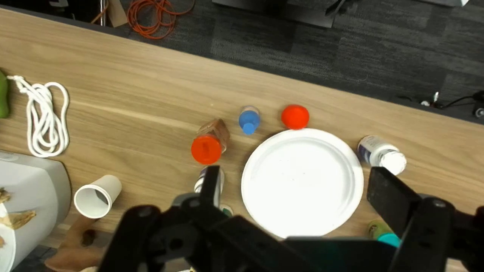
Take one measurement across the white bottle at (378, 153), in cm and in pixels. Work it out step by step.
Real size ≈ 8.9 cm
Edges: (359, 142), (404, 168)
Size in the image = sqrt((404 - 359)^2 + (168 - 142)^2) = 52 px
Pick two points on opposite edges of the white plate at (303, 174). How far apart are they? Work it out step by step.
Real size ≈ 21.9 cm
Edges: (241, 186), (363, 179)
Size in the image = sqrt((363 - 241)^2 + (186 - 179)^2) = 122 px
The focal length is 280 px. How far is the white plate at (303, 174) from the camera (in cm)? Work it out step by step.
Distance from the camera = focal length * real size / size in the image = 280 * 21.9 / 122 = 50.3 cm
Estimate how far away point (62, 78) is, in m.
0.485
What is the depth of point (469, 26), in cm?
145.0
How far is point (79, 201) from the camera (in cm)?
49.0
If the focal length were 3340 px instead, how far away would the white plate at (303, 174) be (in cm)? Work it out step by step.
Distance from the camera = focal length * real size / size in the image = 3340 * 21.9 / 122 = 599.6 cm
